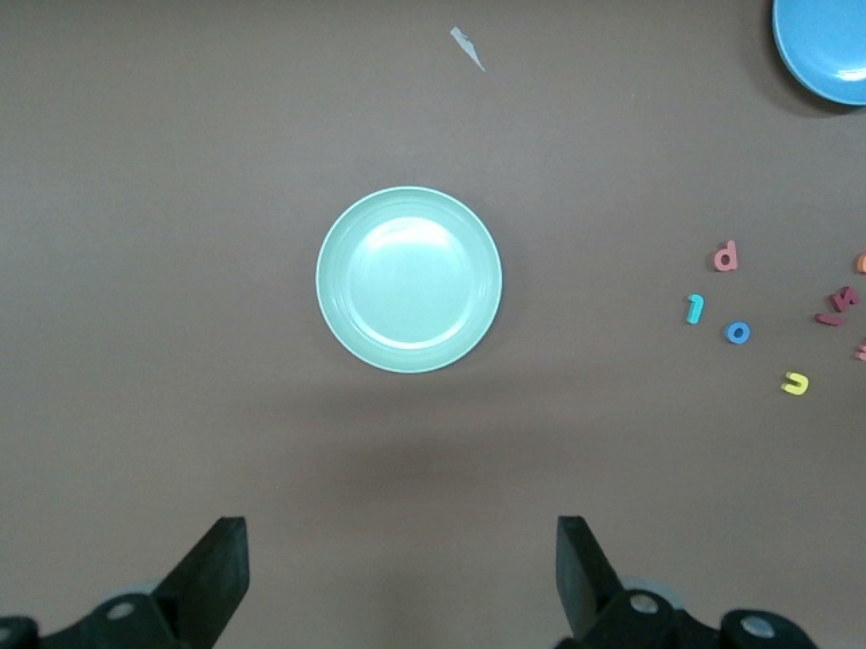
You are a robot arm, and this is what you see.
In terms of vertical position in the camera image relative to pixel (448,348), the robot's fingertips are further down.
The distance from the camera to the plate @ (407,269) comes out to 58 centimetres.
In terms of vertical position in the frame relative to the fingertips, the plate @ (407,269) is further up.
